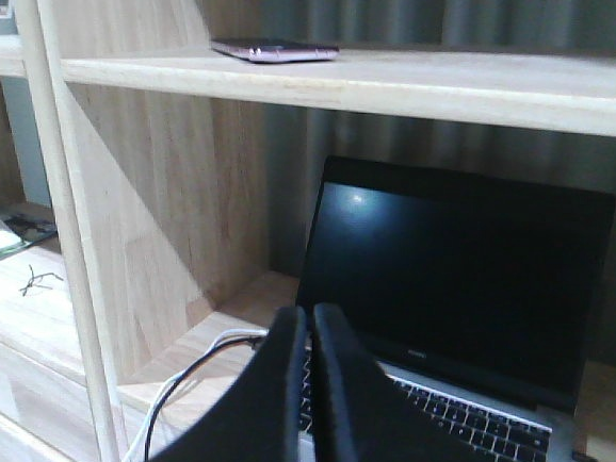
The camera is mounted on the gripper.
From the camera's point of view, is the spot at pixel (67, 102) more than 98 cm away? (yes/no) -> no
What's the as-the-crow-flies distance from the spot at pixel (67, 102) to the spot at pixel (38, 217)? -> 66.7 cm
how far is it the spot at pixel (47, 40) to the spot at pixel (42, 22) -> 1.4 cm
